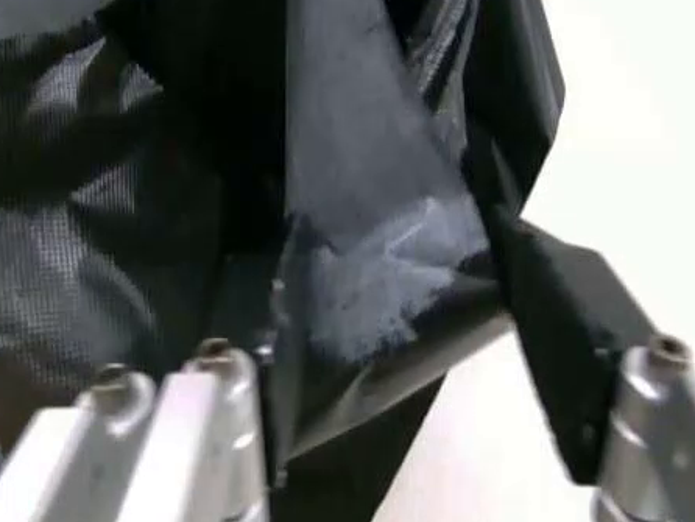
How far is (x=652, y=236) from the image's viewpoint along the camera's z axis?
31.8cm

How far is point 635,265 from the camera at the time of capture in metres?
0.32

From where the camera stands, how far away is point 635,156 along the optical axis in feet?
1.01

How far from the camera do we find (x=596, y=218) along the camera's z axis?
1.040 ft

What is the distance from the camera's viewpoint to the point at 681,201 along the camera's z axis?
313 mm

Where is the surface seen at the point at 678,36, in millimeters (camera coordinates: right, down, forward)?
(197, -100, 296)

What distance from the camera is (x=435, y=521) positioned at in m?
0.36

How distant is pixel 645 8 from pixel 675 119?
2.12 inches

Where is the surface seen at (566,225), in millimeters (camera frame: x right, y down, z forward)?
(138, -17, 319)

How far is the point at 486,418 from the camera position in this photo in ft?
1.14

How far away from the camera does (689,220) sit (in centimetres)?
31.5

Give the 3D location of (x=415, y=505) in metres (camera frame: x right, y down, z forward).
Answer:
(0.048, 0.130, 0.361)

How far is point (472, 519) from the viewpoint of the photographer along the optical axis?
1.184ft
